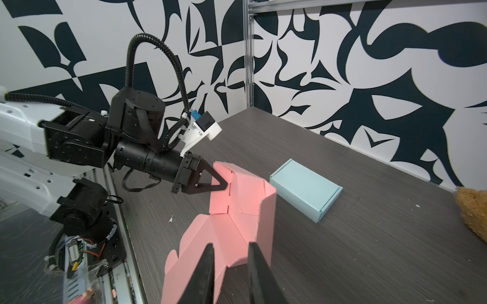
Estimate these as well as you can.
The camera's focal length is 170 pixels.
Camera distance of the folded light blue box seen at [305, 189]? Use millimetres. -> I'd estimate 438 millimetres.
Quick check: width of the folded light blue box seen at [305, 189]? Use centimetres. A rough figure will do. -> Looks like 11 centimetres.
